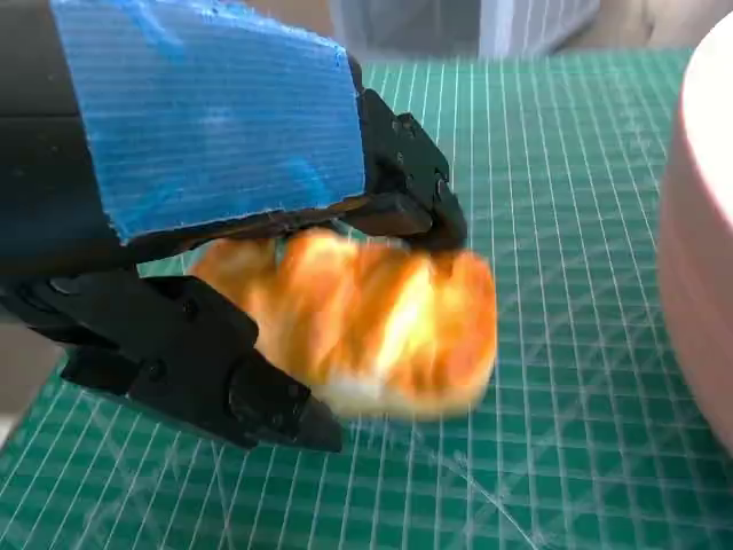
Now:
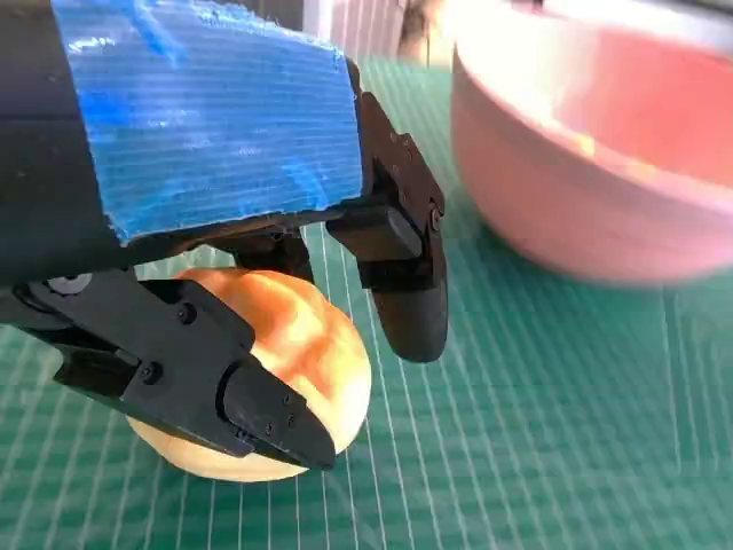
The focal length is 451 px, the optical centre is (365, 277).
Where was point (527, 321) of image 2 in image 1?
out of view
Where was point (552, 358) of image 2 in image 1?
out of view
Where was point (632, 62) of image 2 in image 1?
out of view
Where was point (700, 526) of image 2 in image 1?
out of view
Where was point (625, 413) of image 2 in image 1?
out of view
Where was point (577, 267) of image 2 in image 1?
out of view
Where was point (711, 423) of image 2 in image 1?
out of view
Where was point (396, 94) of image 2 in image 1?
[573, 117]
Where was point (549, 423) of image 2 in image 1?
out of view
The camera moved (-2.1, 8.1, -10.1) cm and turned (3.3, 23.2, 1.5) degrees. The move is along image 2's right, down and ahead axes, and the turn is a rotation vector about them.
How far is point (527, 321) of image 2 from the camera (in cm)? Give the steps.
Same point in image 1: out of view, so can't triangulate
Depth ≈ 23.2 cm
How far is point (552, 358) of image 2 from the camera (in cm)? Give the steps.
Same point in image 1: out of view, so can't triangulate
Depth ≈ 21.8 cm
